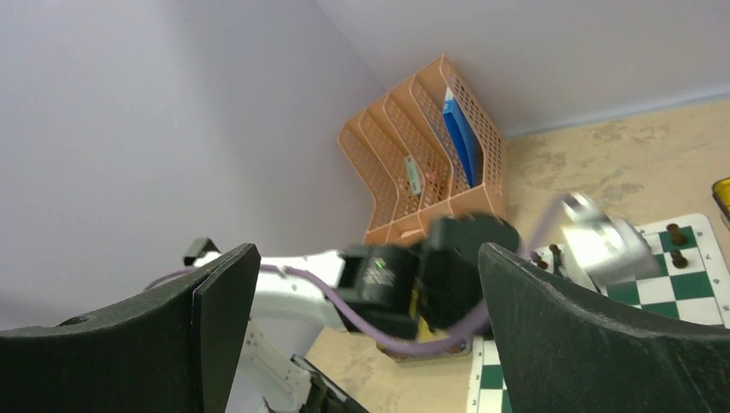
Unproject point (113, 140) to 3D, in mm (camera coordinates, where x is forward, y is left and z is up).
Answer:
(716, 501, 139)

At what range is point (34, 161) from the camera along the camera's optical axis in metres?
0.649

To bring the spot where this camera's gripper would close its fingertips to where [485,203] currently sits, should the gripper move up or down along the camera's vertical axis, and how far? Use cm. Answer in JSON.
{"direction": "up", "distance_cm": 3.4}

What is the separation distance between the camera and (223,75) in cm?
83.0

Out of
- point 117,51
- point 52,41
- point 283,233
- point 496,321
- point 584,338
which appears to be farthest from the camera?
point 283,233

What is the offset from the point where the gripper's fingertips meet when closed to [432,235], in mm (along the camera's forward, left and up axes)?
(130, -47, -2)

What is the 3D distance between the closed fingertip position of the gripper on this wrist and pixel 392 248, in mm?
202

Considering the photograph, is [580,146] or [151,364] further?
[580,146]

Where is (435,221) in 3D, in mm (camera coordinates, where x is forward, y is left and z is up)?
(287, -48, -7)

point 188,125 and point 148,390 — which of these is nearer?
point 148,390

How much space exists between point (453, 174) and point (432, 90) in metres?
0.208

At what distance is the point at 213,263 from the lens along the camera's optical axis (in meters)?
0.119

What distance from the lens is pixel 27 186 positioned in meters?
0.643

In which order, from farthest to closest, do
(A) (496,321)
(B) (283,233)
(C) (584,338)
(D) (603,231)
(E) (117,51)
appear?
(B) (283,233) > (E) (117,51) > (D) (603,231) > (A) (496,321) > (C) (584,338)

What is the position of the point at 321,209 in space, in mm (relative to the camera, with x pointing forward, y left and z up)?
(974, 131, 8)

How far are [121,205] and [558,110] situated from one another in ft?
3.052

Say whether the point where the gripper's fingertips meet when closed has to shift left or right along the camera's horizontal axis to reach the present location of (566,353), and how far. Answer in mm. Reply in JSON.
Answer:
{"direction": "right", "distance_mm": 45}

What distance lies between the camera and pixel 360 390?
28.35 inches

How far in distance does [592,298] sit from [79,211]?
2.773ft

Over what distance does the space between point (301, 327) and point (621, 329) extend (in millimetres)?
950

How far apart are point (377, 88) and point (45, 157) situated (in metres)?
0.770

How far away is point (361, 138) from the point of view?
1.023 metres

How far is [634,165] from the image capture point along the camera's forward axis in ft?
2.058

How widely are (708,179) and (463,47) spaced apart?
1.699ft

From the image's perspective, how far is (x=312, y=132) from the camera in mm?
956

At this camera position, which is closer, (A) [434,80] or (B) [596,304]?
(B) [596,304]

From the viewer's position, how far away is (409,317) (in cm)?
31.3
